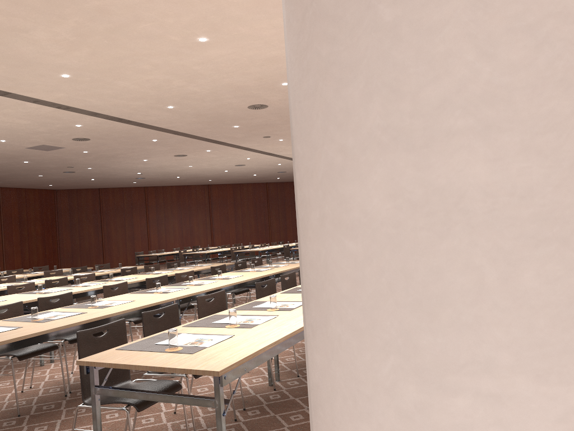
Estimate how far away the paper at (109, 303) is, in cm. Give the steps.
Edges: (86, 305), (133, 300)
Physical size ≈ 48.7 cm
Apparent size = √((133 - 86)² + (305 - 300)²) = 47 px
Focal length ≈ 500 px
Distance from the camera = focal length × physical size / apparent size = 500 × 48.7 / 47 = 518.1 cm
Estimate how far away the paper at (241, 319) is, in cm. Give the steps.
Edges: (213, 322), (275, 315)
Physical size ≈ 47.0 cm
Apparent size = √((275 - 213)² + (322 - 315)²) = 62 px
Distance from the camera = focal length × physical size / apparent size = 500 × 47.0 / 62 = 379.0 cm
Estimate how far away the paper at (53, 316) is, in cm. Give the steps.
Edges: (30, 317), (82, 312)
Physical size ≈ 47.8 cm
Apparent size = √((82 - 30)² + (317 - 312)²) = 52 px
Distance from the camera = focal length × physical size / apparent size = 500 × 47.8 / 52 = 459.6 cm
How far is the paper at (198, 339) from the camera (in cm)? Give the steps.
Edges: (155, 344), (232, 335)
Physical size ≈ 48.9 cm
Apparent size = √((232 - 155)² + (344 - 335)²) = 78 px
Distance from the camera = focal length × physical size / apparent size = 500 × 48.9 / 78 = 313.5 cm
